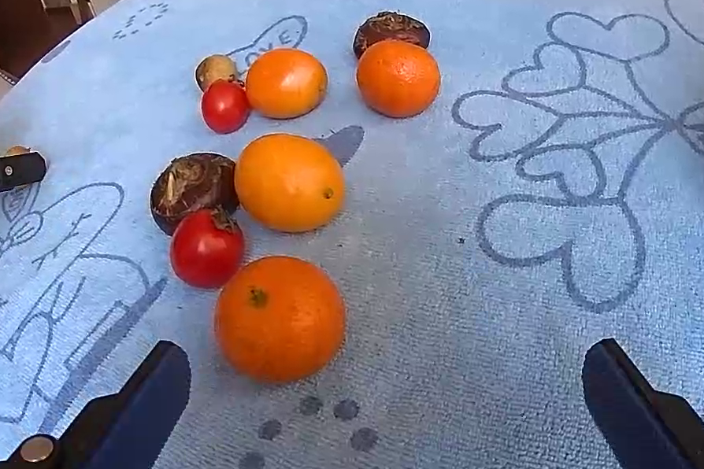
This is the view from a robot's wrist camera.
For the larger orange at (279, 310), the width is 1.5 inches.
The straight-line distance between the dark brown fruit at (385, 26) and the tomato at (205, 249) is 6.3 inches.
